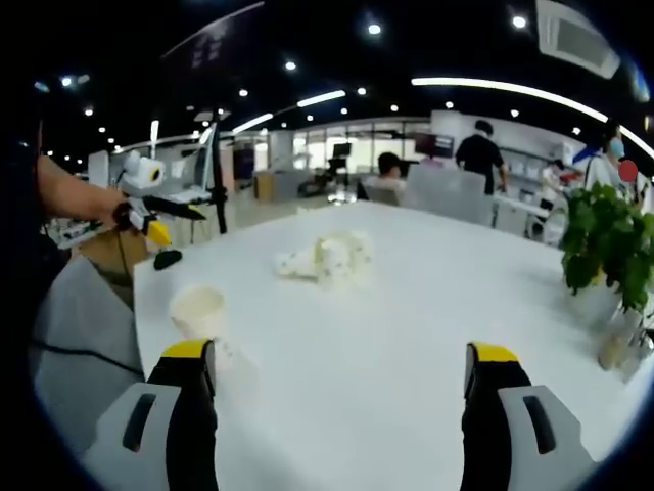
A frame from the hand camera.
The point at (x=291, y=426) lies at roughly 15.9 centimeters from the camera.
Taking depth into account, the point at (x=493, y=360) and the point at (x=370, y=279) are 37.1 centimeters apart.
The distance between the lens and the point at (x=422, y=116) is 440.2 centimeters.
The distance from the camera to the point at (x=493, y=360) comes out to 6.9 centimeters.
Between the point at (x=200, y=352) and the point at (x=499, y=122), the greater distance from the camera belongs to the point at (x=499, y=122).
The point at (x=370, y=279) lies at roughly 44.0 centimeters from the camera.
